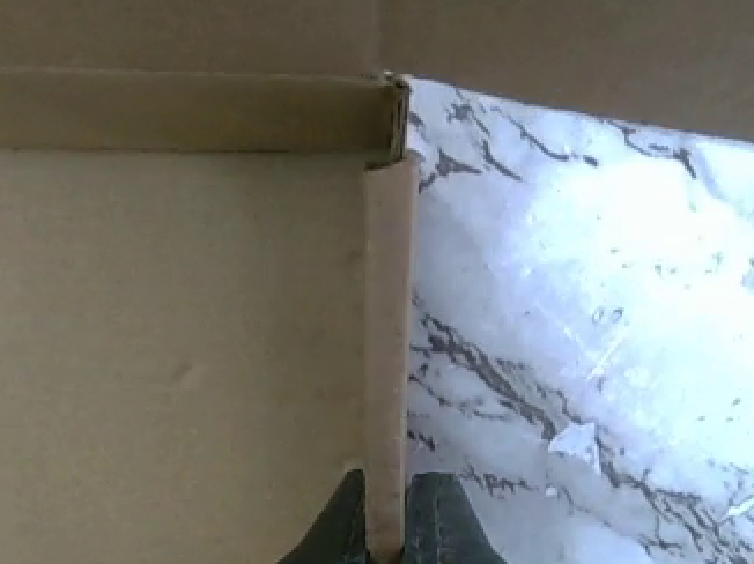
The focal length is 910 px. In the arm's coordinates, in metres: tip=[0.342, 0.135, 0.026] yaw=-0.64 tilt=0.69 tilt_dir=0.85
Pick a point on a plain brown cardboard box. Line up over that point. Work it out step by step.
Plain brown cardboard box: pixel (49, 364)
Where the gripper would land: (397, 465)
Offset right in the image ≈ -0.058 m
Offset up in the image ≈ 0.019 m
Image right, in the arm's axes = (cos(yaw), sin(yaw)) = (cos(-0.64), sin(-0.64)) = (0.802, -0.597)
Image up, in the arm's axes = (-sin(yaw), cos(yaw)) = (0.597, 0.802)
Move = offset right · image right + offset up · image up = -0.058 · (0.802, -0.597) + 0.019 · (0.597, 0.802) = (-0.035, 0.050) m
Target = tip + move = (0.342, 0.135) + (-0.035, 0.050) = (0.307, 0.185) m
Length of the move = √((-0.035)² + 0.050²) = 0.061 m
Lined up before moving (within 0.02 m)? 0.061 ≥ 0.02, so no
